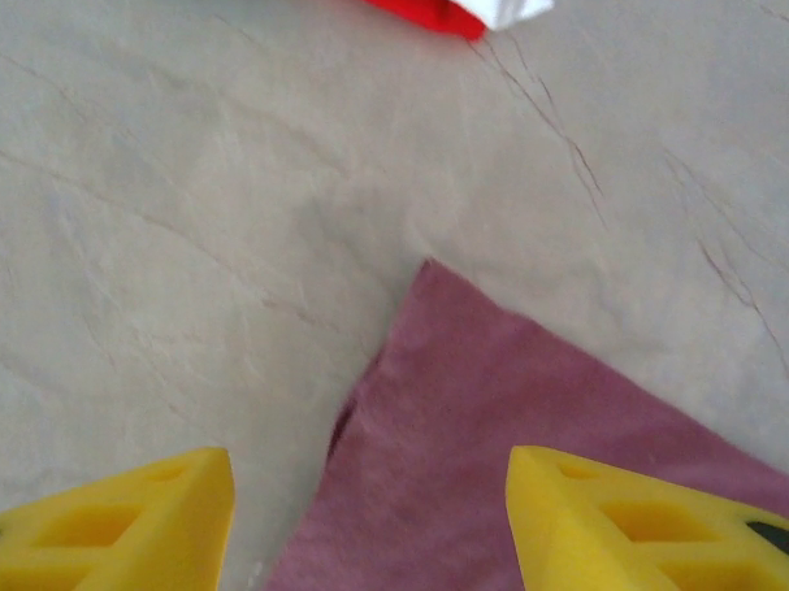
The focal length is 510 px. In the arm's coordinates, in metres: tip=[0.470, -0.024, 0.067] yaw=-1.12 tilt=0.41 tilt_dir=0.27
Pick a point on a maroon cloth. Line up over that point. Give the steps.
Maroon cloth: pixel (469, 382)
Spot straight below the gripper: (357, 411)
Gap right in the picture ~ 0.029 m
Gap up in the picture ~ 0.006 m
Picture right, in the arm's axes = (cos(yaw), sin(yaw)) = (cos(-1.12), sin(-1.12)) = (0.436, -0.900)
Picture up, in the arm's axes = (-sin(yaw), cos(yaw)) = (0.900, 0.436)
Move = gap right * picture right + gap up * picture up = 0.029 * (0.436, -0.900) + 0.006 * (0.900, 0.436) = (0.018, -0.023) m
New position = tip + move = (0.470, -0.024) + (0.018, -0.023) = (0.488, -0.047) m
Length of the move = sqrt(0.018**2 + (-0.023)**2) = 0.029 m
Lined up before moving (within 0.02 m)? 0.029 >= 0.02, so no
